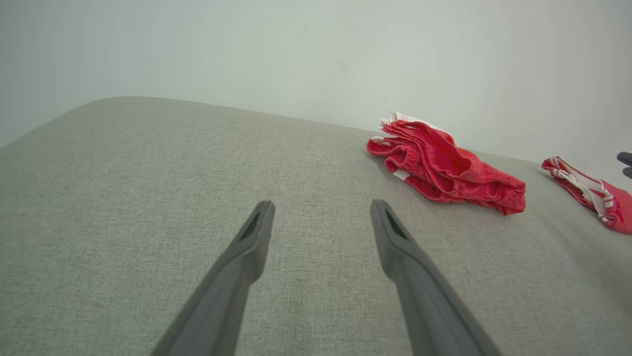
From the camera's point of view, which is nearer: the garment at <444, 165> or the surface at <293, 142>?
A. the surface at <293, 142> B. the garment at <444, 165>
B. the garment at <444, 165>
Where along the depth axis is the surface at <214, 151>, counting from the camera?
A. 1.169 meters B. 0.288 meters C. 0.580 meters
B. 0.288 meters
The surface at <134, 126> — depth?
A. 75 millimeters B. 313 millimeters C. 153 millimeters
B. 313 millimeters
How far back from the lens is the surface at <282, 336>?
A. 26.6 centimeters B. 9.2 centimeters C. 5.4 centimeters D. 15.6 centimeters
D. 15.6 centimeters
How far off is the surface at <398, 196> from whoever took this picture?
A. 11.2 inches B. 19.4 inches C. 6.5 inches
A. 11.2 inches
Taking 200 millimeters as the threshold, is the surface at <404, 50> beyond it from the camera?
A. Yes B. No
A. Yes
